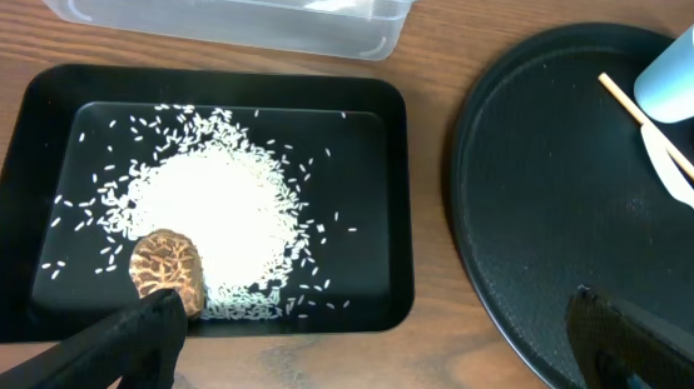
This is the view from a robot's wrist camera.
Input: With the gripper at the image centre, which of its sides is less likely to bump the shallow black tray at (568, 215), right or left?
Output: Left
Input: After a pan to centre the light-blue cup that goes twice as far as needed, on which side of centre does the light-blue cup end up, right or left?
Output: Left
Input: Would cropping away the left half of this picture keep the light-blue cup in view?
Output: Yes
